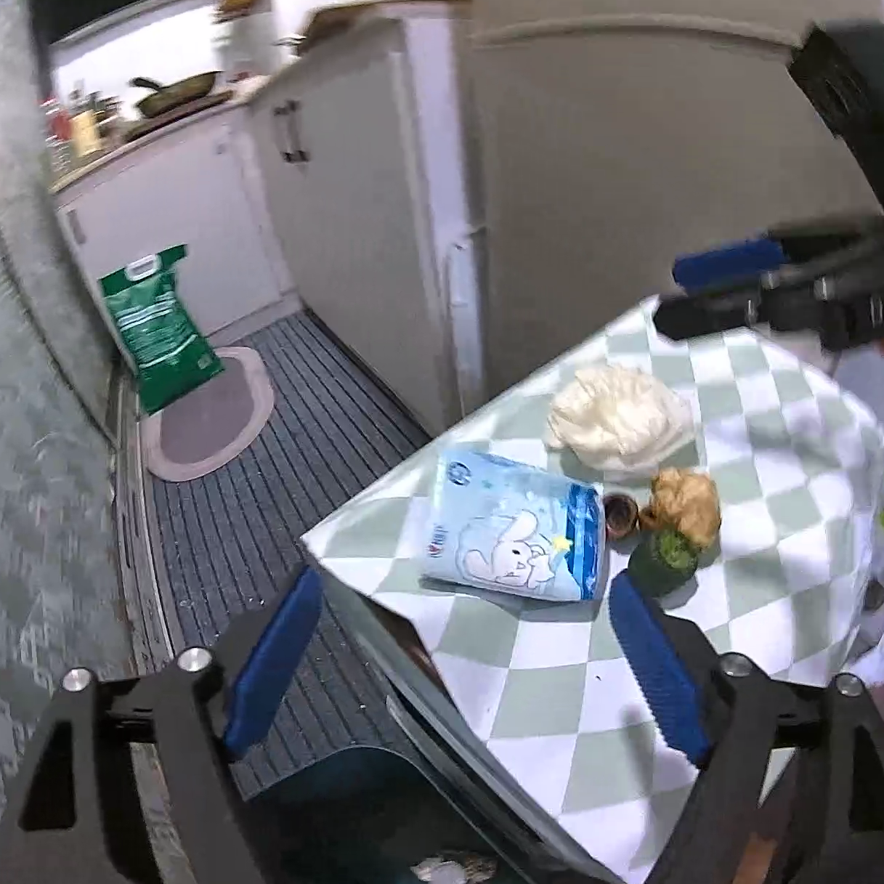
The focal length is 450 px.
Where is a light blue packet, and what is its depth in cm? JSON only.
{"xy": [514, 527], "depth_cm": 18.2}
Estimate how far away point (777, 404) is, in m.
0.23
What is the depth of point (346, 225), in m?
0.68
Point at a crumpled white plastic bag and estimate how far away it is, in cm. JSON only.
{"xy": [619, 423], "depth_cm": 21.3}
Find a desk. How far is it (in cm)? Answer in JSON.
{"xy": [619, 706], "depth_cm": 13.5}
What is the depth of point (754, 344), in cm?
26.0
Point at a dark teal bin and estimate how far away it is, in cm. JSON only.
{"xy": [349, 828], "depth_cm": 33.8}
